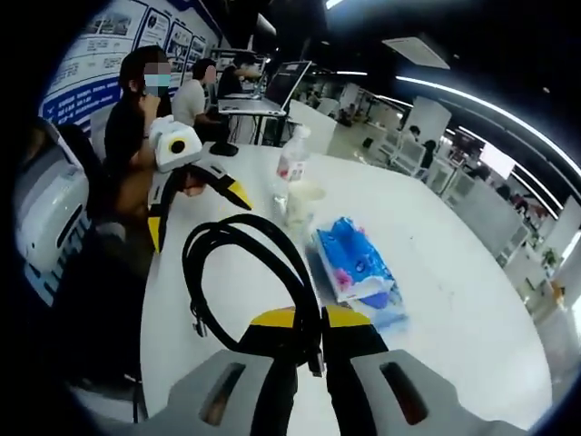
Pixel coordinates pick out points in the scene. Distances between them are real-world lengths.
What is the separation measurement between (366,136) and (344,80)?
1.907m

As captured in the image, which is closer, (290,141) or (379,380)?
(379,380)

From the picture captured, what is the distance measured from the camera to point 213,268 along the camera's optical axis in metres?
0.264

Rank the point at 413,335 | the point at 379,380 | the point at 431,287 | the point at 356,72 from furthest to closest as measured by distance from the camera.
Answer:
1. the point at 356,72
2. the point at 431,287
3. the point at 413,335
4. the point at 379,380

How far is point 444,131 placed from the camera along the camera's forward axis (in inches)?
140.12

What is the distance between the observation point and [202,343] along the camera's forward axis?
17.5 centimetres

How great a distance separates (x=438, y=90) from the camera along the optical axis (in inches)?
123.90

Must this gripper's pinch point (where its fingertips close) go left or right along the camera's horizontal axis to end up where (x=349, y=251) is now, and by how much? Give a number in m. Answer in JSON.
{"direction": "right", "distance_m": 0.052}

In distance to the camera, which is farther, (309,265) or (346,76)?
(346,76)

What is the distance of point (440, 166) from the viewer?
117.58 inches

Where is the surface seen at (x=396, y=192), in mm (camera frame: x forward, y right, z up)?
(724, 356, 121)

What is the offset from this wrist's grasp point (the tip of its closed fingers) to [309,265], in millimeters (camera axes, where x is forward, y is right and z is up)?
(195, -10, -19)

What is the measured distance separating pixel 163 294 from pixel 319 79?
6168mm

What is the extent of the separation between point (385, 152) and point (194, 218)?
3671 millimetres

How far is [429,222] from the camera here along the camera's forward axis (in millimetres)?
606

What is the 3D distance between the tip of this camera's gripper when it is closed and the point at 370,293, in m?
0.170

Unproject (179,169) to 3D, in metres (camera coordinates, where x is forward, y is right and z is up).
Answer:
(0.245, -0.203, 0.082)

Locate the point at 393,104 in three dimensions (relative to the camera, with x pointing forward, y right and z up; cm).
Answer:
(409.4, 225.7, 311.4)

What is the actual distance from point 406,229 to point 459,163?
343.6 centimetres

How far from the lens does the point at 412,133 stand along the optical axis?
2.884m

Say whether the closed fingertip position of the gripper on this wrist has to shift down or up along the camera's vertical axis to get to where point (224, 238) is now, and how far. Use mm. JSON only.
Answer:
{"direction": "up", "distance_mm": 45}

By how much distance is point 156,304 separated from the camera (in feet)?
0.605

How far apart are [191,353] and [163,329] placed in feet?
0.161

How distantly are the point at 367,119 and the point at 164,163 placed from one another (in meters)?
5.507

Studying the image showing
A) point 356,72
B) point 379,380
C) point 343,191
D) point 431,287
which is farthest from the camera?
point 356,72

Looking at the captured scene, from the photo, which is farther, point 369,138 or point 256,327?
point 369,138

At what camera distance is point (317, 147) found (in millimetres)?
2189
